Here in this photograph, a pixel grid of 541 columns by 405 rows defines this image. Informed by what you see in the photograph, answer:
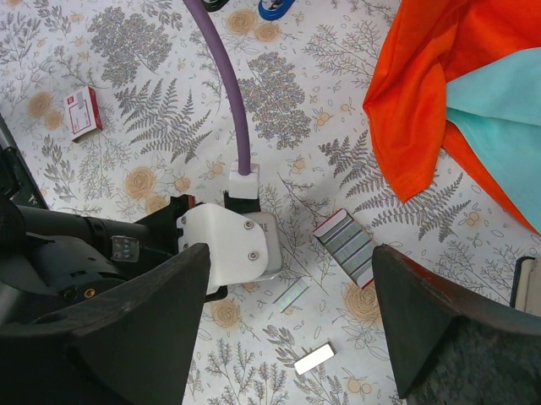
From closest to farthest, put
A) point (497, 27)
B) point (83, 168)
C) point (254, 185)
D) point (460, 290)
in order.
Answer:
point (460, 290) → point (254, 185) → point (497, 27) → point (83, 168)

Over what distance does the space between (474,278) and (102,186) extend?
0.419 metres

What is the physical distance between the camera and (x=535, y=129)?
298mm

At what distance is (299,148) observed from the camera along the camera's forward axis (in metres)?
0.396

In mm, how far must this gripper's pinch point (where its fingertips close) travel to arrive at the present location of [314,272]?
215

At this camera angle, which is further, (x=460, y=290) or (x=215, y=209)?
(x=215, y=209)

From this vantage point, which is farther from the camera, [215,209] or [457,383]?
[215,209]

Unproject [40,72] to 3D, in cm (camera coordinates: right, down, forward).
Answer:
(-32.7, -18.7, 54.1)

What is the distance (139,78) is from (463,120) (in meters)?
0.391

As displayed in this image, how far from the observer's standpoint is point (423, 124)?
13.31 inches

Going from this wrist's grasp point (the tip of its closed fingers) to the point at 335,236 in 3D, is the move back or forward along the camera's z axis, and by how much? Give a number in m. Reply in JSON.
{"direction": "forward", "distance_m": 0.202}

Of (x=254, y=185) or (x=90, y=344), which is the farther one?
(x=254, y=185)

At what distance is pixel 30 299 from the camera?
0.450 ft

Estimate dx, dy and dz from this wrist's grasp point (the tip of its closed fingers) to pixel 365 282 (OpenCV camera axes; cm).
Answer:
(7.9, 5.3, 18.1)

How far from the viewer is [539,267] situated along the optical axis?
274 mm

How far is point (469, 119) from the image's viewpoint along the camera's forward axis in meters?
0.335

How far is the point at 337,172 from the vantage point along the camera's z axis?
376mm

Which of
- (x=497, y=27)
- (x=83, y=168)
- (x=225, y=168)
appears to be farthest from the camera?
(x=83, y=168)

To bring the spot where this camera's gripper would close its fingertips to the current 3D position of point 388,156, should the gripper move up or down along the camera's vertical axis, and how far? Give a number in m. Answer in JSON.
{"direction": "up", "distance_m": 0.065}

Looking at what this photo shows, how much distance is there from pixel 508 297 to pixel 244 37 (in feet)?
1.325

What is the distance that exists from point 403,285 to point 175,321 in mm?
68

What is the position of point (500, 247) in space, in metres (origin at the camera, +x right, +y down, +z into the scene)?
(0.206, 0.041, 0.314)

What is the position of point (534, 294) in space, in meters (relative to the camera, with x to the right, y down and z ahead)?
(0.210, 0.073, 0.275)

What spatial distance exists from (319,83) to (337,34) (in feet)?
0.221

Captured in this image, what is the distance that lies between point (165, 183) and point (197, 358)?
7.67 inches

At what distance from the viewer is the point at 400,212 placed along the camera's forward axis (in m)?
0.347

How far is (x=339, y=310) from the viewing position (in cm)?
33.9
